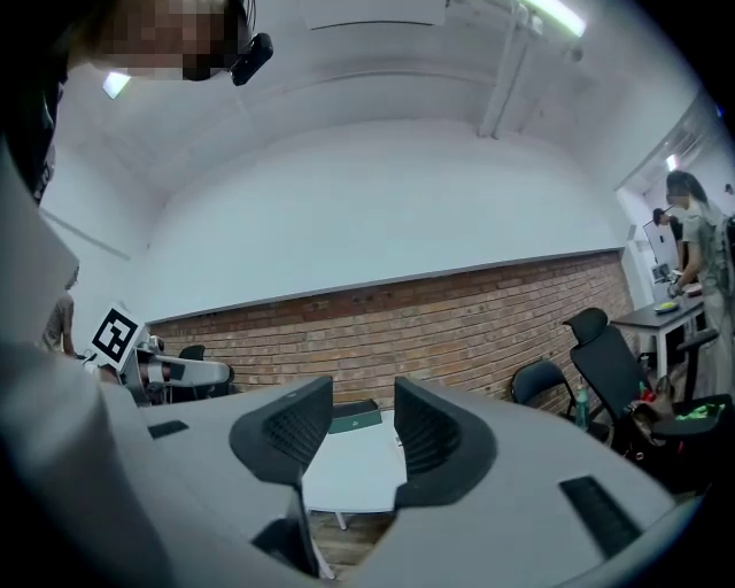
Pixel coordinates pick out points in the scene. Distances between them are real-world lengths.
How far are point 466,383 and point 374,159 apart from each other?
5.247ft

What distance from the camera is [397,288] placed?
39.98 inches

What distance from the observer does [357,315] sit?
990mm

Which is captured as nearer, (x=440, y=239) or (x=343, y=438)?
(x=343, y=438)

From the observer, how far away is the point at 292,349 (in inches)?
37.75

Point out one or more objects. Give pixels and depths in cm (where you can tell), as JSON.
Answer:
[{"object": "box", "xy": [354, 417], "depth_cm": 66.8}, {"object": "table", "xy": [350, 472]}]

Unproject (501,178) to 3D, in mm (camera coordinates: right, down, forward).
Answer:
(1077, -908, 1052)

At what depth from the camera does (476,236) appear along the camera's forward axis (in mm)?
924

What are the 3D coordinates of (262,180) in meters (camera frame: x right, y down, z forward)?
(-0.813, -0.847, 1.084)

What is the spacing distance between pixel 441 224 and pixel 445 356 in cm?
76.6

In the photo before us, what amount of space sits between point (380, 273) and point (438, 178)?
2.772 ft

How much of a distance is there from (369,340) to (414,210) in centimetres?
81.7

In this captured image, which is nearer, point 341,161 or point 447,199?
point 447,199

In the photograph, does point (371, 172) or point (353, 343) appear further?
point (371, 172)

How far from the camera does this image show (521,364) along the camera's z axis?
0.817 metres

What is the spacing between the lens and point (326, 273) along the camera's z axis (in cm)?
91.4

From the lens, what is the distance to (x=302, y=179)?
107.8cm

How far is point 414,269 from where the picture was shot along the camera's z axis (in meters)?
0.891
